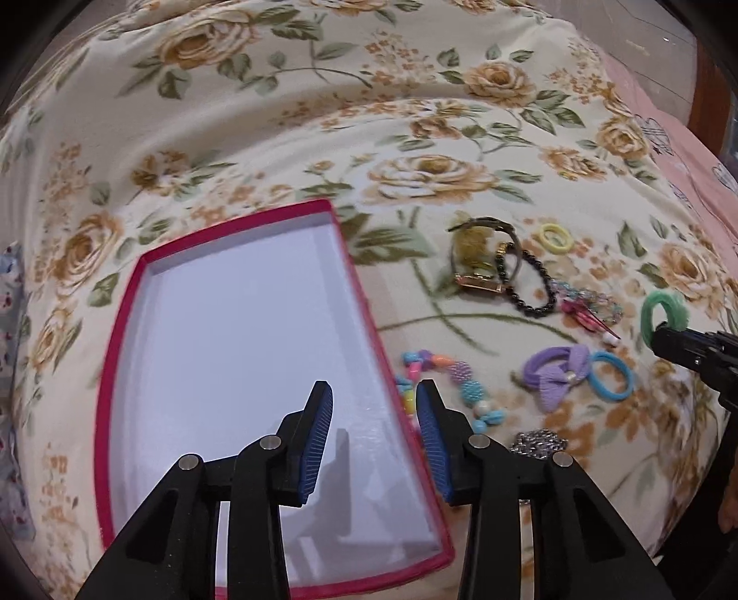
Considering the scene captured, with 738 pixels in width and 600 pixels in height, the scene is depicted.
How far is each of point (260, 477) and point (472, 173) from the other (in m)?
0.348

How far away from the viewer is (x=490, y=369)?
0.548 ft

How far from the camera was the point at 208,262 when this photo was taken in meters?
0.237

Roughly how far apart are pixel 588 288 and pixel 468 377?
5.68 inches

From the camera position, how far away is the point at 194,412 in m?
0.154

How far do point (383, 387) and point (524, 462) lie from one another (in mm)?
107

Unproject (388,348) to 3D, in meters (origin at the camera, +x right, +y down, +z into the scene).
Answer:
(0.010, 0.021, 0.185)

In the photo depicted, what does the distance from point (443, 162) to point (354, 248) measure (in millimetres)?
180

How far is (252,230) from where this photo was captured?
0.251 meters

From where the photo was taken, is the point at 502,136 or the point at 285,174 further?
the point at 502,136

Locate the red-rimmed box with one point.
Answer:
(121, 322)

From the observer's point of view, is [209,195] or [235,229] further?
[209,195]

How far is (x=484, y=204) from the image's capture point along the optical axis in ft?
0.852

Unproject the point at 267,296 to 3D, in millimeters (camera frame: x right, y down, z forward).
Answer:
(-83, -15, 211)

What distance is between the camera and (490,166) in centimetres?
30.7

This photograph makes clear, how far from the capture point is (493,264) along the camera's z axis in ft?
0.718

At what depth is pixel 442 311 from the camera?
198 mm
